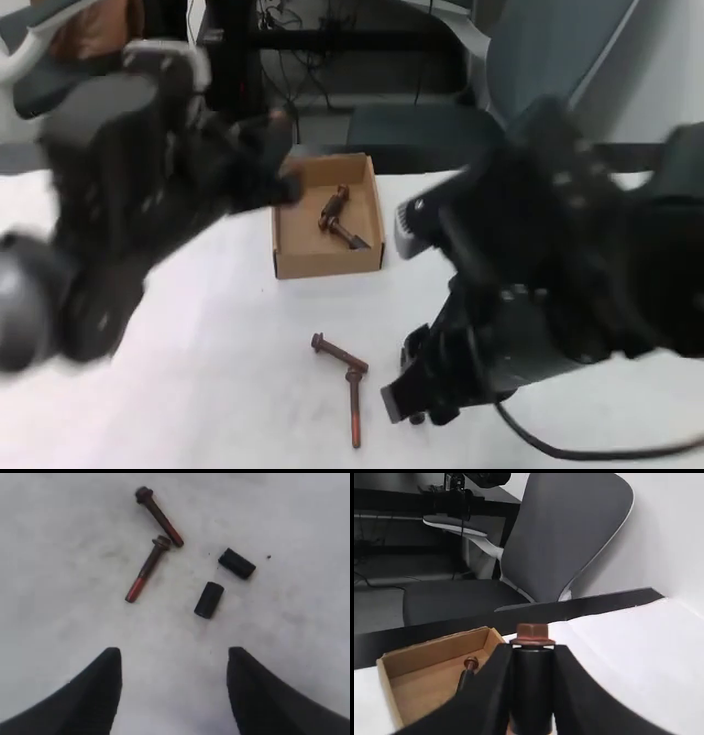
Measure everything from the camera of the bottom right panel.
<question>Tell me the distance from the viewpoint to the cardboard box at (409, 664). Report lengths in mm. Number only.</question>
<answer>352</answer>
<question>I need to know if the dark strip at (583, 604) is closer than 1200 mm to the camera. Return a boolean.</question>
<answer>true</answer>
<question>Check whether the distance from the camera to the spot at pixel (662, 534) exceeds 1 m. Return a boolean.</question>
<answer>false</answer>
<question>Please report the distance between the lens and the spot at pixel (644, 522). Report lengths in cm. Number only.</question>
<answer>79.1</answer>
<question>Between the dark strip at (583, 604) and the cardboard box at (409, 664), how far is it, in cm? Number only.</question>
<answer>39.4</answer>
